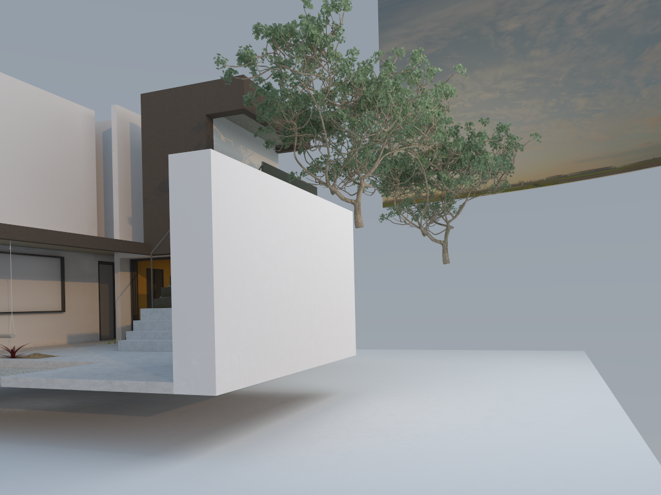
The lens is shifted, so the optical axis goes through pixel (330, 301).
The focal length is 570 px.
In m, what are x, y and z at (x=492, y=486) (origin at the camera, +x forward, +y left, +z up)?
(4.56, -1.29, -1.48)

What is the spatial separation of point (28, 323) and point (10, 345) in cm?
64

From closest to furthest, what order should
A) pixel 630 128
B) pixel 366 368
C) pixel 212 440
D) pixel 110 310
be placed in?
1. pixel 212 440
2. pixel 366 368
3. pixel 110 310
4. pixel 630 128

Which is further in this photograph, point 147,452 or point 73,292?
point 73,292

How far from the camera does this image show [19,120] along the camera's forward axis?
12288mm

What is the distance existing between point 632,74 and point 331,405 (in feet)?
53.2

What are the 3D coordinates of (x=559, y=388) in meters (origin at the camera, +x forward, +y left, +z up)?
(9.40, -3.77, -1.45)

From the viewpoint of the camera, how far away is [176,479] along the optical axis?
4923 millimetres

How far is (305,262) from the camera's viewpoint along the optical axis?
24.5 feet

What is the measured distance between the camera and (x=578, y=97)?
19.4 meters

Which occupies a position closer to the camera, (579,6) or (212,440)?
(212,440)

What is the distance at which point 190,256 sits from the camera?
5.52 metres

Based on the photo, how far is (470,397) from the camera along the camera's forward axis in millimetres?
8727

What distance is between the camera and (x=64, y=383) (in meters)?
6.10

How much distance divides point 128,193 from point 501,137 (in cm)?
1011

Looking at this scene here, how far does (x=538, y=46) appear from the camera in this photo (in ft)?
66.7

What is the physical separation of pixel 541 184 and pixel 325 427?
54.0ft

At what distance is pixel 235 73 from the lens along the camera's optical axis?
922 cm

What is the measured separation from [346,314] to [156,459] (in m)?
4.15

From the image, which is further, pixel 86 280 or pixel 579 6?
pixel 579 6

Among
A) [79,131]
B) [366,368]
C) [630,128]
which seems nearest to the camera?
[366,368]

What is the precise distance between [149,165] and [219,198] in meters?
8.52

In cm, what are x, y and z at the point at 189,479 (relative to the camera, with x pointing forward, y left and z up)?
(492, 122, -154)
